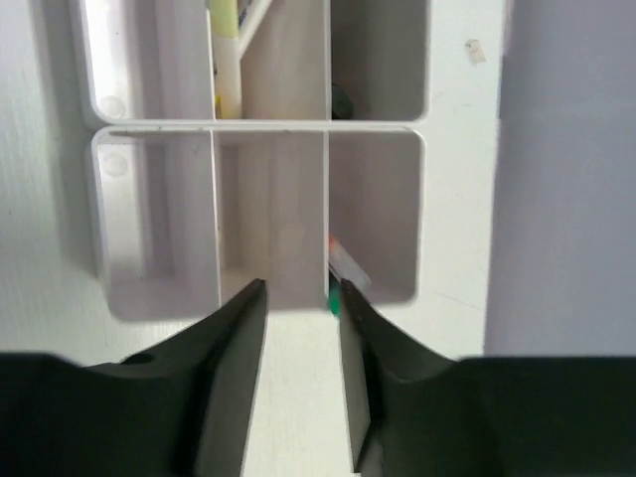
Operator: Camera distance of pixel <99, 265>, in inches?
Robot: Maybe 9.0 inches.
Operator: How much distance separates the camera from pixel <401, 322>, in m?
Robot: Estimated at 0.419 meters.
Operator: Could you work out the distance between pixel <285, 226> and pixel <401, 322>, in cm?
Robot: They're about 23.6 centimeters apart.
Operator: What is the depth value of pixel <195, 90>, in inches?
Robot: It's 7.6 inches away.
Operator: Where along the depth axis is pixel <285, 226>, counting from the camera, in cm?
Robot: That's 23.2 centimeters.
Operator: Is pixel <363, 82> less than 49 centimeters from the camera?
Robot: yes
